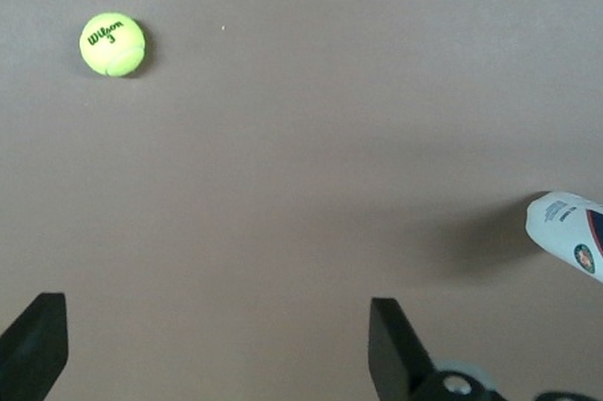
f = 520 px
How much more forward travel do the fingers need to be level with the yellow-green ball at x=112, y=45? 39.2 centimetres.
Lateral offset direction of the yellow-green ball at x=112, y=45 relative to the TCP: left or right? Left.
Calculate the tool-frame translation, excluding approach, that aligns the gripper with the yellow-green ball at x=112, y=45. 13.7 centimetres to the left / 11.9 centimetres up.
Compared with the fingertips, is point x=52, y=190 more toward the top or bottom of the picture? Top.
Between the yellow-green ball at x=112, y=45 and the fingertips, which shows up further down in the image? The fingertips.
